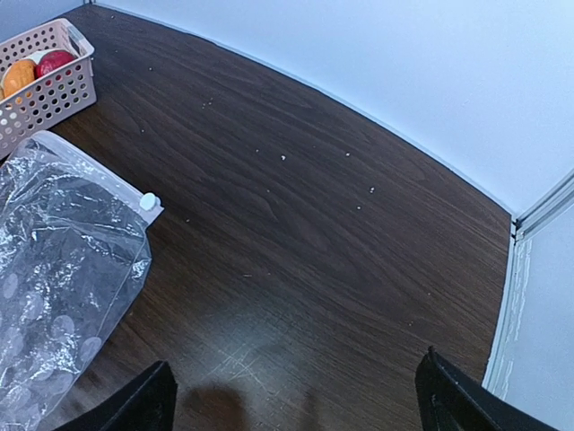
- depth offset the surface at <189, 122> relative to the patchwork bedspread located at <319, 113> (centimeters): Not in this picture
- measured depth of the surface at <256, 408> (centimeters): 21
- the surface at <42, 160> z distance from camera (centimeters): 21
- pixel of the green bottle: Not in view
